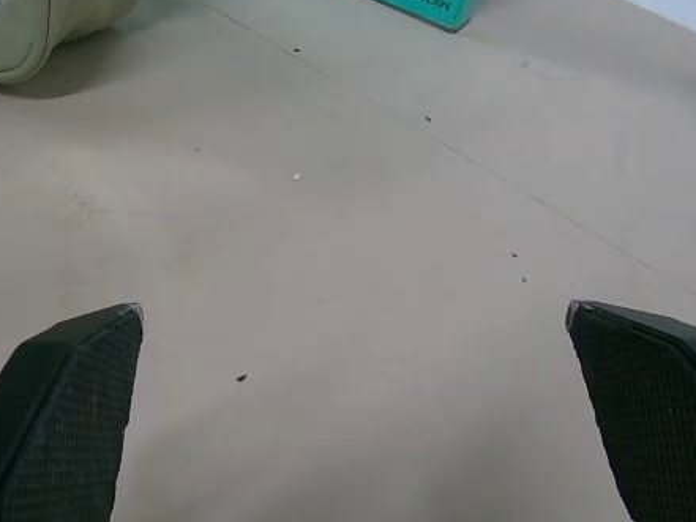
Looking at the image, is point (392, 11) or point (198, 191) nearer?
point (198, 191)

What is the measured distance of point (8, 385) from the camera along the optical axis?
0.07m

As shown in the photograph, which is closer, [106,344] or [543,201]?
[106,344]

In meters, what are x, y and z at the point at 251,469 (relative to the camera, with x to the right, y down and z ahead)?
(-0.023, 0.050, 0.147)

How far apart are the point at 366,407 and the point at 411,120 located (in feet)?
0.59

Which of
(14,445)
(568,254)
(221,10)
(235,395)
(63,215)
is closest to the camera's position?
(14,445)

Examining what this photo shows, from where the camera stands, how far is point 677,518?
77 mm

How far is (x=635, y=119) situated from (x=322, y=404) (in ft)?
1.03

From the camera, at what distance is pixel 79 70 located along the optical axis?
0.853 ft

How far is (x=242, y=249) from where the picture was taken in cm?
21.1

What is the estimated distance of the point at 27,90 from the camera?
0.24 meters

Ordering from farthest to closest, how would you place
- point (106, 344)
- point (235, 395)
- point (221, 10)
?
point (221, 10) → point (235, 395) → point (106, 344)

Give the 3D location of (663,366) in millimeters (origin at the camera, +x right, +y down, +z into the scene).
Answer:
(39, 13, 80)

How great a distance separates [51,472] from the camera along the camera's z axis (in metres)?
0.06

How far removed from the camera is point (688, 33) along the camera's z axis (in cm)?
55.4

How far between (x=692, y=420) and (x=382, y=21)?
36.8 centimetres

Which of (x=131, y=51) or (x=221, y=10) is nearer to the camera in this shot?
(x=131, y=51)

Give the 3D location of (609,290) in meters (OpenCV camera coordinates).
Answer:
(0.102, 0.012, 0.251)

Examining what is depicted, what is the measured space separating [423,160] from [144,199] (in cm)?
13.0

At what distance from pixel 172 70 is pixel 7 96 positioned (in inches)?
2.99

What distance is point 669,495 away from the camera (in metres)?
0.08

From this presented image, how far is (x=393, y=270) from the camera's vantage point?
223 millimetres

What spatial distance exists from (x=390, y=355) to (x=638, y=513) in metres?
0.11
